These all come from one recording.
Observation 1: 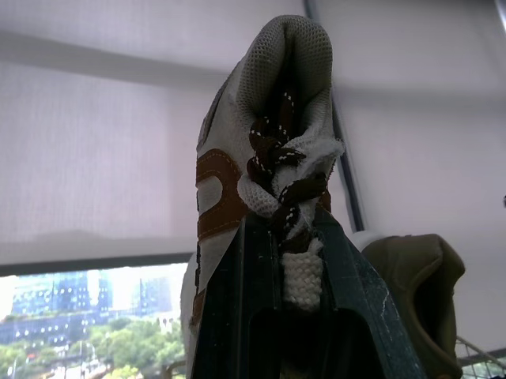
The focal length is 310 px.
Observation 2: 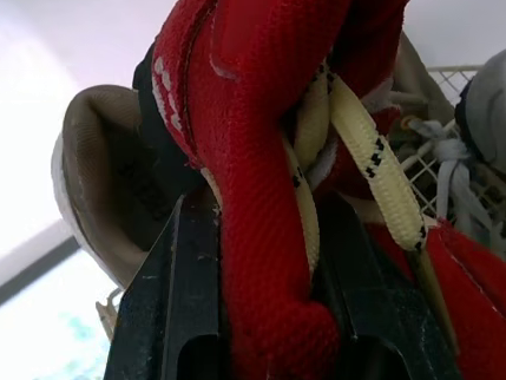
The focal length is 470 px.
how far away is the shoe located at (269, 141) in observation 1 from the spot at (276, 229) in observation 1 24 mm
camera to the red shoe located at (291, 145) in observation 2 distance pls 71 mm
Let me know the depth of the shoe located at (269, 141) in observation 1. 83 mm
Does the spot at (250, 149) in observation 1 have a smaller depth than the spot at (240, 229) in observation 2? no
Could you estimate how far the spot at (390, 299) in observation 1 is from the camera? 62 mm
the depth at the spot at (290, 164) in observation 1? 80 mm
